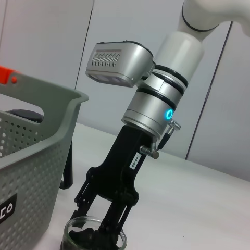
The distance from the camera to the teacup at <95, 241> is fifteen inches.
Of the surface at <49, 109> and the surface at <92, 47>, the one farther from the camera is the surface at <92, 47>.
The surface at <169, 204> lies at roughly twenty-four inches from the camera.
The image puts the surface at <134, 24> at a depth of thirty-six inches.
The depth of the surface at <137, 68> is fifteen inches.
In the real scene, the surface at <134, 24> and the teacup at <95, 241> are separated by twenty-seven inches, point to point.
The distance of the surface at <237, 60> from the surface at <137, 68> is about twenty-three inches.
